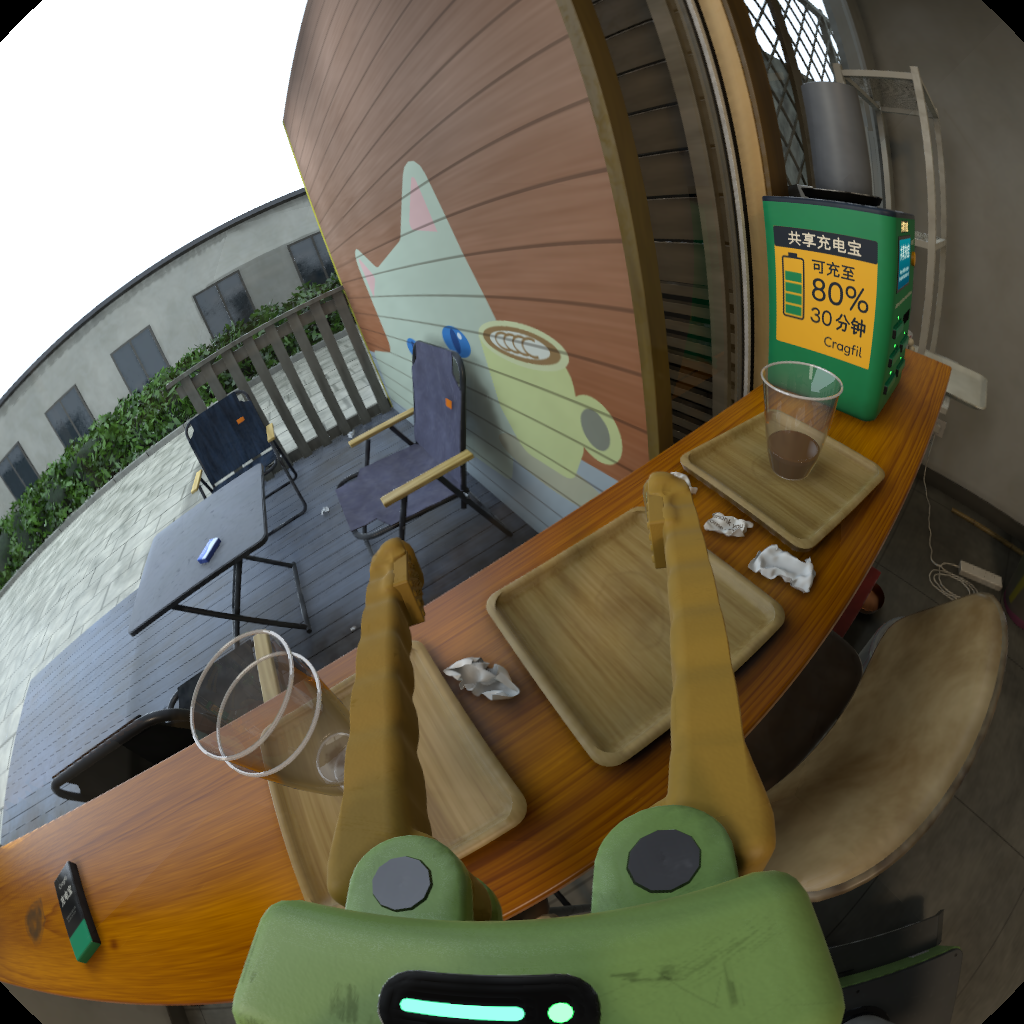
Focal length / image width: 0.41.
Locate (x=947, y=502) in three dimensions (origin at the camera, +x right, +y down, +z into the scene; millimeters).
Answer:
(2028, -44, 1191)

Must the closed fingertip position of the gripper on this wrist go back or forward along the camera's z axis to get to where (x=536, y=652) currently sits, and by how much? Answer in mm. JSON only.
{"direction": "forward", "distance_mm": 166}

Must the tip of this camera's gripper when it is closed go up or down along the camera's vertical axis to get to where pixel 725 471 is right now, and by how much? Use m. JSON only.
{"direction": "up", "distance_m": 0.056}

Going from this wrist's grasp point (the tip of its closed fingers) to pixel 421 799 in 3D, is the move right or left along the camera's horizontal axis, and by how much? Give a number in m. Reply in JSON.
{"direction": "left", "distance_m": 0.025}

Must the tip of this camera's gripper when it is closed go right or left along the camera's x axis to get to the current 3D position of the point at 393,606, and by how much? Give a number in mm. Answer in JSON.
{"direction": "left", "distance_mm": 45}

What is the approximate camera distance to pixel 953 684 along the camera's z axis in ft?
0.762

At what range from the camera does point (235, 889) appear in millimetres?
202

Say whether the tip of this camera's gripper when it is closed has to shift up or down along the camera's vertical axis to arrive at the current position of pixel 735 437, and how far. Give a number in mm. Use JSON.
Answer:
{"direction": "up", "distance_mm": 105}

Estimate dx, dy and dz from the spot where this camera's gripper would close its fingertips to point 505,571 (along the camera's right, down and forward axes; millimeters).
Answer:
(-14, 53, 256)

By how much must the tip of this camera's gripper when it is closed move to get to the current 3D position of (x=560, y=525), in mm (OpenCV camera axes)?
(46, 7, 288)

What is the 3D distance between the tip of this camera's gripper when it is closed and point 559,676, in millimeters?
193

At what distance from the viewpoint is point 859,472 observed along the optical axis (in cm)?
38.0

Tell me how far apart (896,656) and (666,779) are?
0.418 meters

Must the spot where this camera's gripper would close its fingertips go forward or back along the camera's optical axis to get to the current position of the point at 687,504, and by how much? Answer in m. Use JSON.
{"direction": "back", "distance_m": 0.035}

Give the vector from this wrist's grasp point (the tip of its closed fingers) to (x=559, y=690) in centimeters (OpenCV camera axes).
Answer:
(3.0, 13.0, 13.1)

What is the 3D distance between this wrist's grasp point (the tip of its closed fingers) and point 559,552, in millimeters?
263

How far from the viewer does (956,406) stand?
102.6 cm

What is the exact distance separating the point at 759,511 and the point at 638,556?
0.138 metres

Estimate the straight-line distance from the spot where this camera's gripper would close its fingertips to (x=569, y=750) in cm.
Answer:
20.0

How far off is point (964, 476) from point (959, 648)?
1809 millimetres
